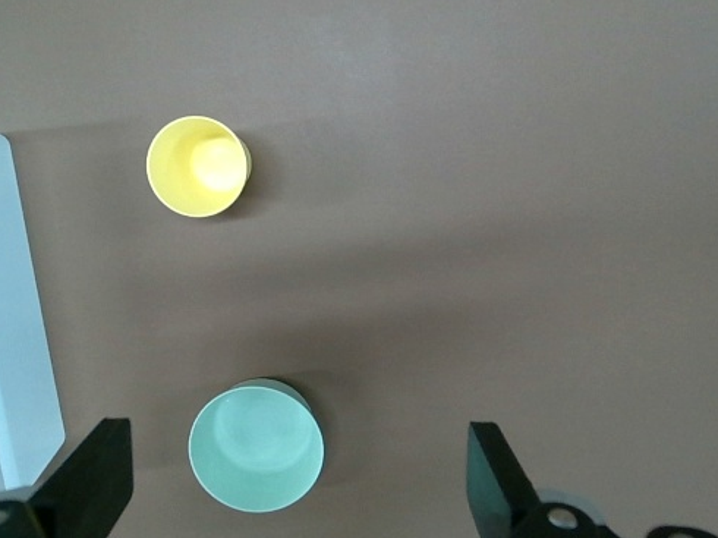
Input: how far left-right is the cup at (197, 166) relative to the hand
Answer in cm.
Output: left by 11.7 centimeters
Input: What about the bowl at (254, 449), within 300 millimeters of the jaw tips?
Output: no
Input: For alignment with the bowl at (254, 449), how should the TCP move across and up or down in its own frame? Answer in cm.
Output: left by 7.2 centimeters, then down by 19.7 centimeters
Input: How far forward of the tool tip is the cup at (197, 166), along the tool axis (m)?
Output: approx. 0.350 meters
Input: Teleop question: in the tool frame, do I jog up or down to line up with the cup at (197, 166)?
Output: up
